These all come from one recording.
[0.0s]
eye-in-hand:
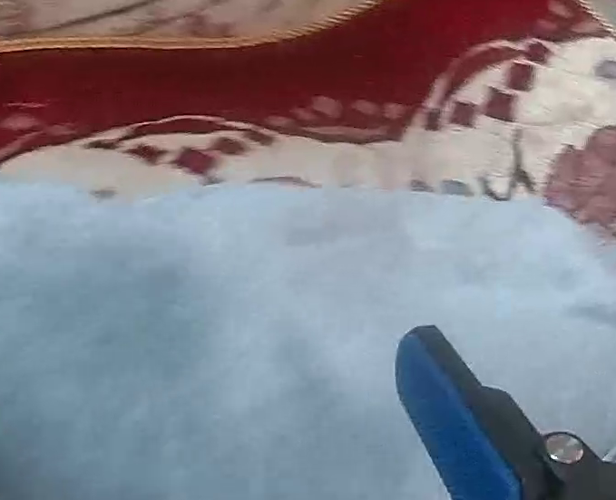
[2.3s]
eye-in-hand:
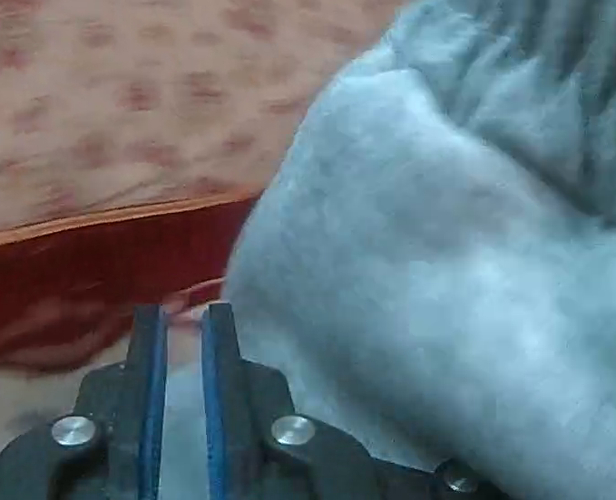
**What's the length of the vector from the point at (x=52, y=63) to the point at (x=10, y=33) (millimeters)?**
Around 40 mm

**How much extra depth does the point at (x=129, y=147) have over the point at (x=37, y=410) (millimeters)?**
Around 120 mm

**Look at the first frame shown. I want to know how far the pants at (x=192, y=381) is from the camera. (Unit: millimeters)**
Around 172 mm

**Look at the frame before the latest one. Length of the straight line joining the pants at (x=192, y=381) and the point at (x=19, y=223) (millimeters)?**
Around 89 mm

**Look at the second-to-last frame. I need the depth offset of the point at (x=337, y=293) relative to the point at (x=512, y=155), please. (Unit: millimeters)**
Around -193 mm

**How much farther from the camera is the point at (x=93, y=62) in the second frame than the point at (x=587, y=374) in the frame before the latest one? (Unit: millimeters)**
167 mm

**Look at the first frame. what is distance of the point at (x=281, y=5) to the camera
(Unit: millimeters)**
Around 445 mm

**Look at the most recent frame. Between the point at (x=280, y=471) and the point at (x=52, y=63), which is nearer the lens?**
The point at (x=280, y=471)

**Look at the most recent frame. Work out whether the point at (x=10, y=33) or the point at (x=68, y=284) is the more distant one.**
The point at (x=68, y=284)

